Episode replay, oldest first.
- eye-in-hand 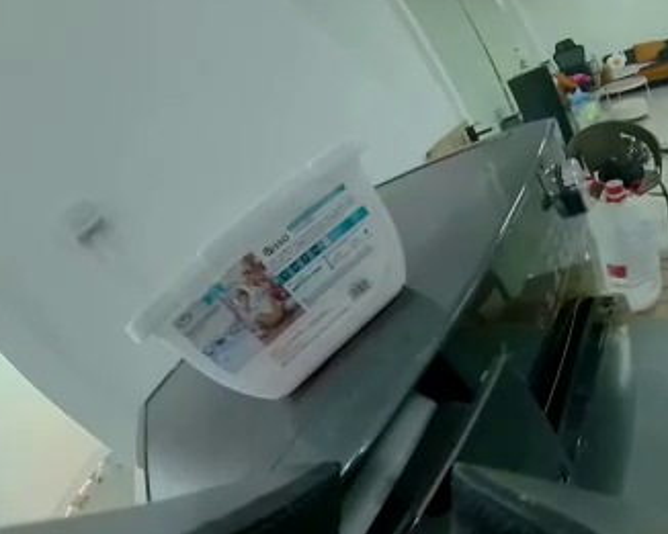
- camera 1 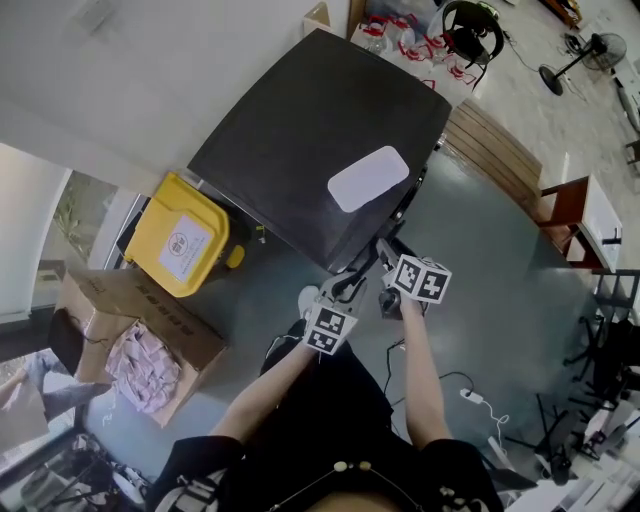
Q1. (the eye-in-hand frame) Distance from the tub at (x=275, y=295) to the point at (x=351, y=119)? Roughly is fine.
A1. 1285 mm

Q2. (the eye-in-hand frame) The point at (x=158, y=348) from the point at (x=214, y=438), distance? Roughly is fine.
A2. 684 mm

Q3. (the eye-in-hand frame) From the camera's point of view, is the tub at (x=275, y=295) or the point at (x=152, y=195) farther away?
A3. the point at (x=152, y=195)

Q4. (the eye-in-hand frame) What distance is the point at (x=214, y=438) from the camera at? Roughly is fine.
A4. 209 mm

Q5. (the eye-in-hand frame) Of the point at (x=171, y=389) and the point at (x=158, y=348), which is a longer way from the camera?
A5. the point at (x=158, y=348)

